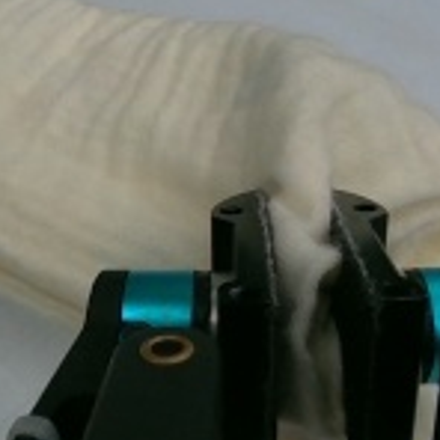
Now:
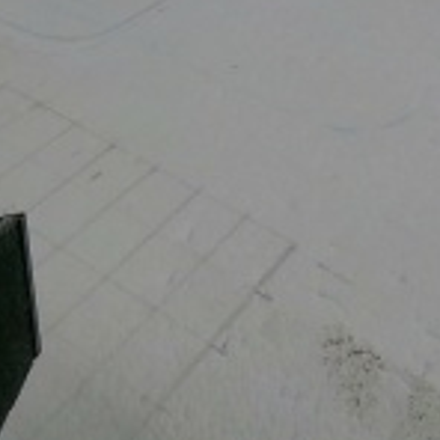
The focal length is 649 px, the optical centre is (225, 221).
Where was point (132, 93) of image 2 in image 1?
hidden
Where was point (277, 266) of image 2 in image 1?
out of view
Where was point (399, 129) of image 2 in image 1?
out of view
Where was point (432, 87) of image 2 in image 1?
out of view
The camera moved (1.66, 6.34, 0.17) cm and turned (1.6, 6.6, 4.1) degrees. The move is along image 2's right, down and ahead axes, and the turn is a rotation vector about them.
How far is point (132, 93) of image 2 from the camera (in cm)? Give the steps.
Same point in image 1: hidden, so can't triangulate
Depth by eye: about 26.3 cm
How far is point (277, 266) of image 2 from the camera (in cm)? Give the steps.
Same point in image 1: out of view, so can't triangulate
Depth by eye: about 20.7 cm
